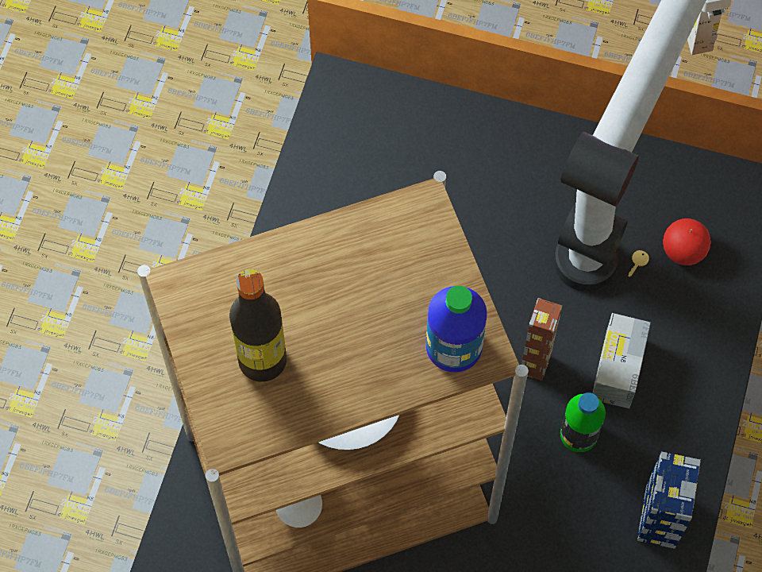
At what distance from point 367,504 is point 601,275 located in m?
0.610

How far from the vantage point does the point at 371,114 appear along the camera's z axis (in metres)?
3.026

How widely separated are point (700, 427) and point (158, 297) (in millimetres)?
1006

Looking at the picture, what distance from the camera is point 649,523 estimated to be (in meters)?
2.627

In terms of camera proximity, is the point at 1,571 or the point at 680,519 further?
the point at 1,571

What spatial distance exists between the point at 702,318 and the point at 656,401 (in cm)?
16.8

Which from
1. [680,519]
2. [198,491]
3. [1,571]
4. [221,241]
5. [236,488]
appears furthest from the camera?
[221,241]

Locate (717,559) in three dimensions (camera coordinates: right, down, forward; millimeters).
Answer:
(658, 534, 3425)

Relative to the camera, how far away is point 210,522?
8.942 feet

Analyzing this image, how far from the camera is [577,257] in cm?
283.7

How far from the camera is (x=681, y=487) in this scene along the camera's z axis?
2.579 metres

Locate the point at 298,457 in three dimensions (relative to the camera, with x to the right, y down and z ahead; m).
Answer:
(-0.109, 0.227, 2.328)

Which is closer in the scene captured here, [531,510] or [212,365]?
[212,365]

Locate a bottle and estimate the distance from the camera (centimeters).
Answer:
(583,422), 267.3 centimeters

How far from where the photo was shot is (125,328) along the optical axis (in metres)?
3.627

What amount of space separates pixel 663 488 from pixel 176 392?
0.729 m

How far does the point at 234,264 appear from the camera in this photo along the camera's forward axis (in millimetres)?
2219

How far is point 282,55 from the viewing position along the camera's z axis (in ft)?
12.796
